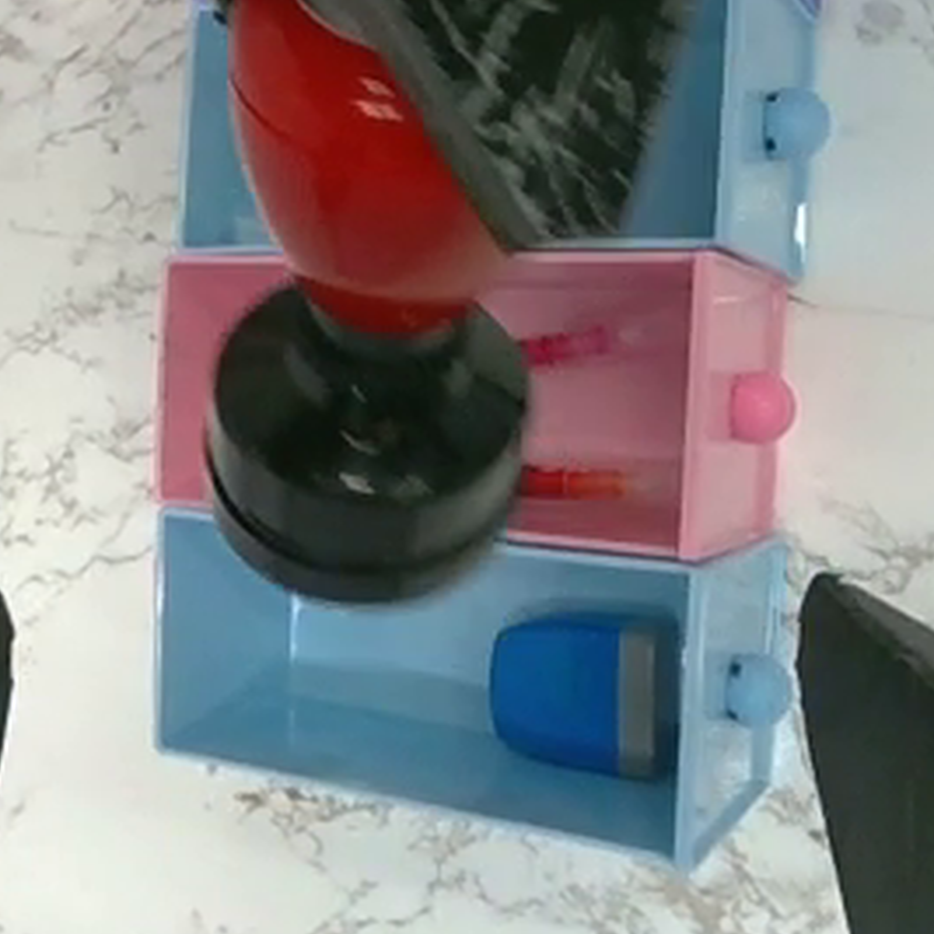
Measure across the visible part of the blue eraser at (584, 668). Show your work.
Real span ≈ 4.4 cm
Edges: (584, 613), (584, 767)
Span in pixels = 767 - 613 = 154 px
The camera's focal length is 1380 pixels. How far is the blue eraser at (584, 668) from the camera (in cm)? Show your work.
Depth = focal length · real span / span in pixels = 1380 · 4.4 / 154 = 39.4 cm
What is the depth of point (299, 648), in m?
0.466
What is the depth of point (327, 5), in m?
0.125
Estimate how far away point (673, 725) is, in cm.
39.5
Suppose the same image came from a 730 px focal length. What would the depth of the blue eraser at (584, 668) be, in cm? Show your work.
Depth = focal length · real span / span in pixels = 730 · 4.4 / 154 = 20.9 cm
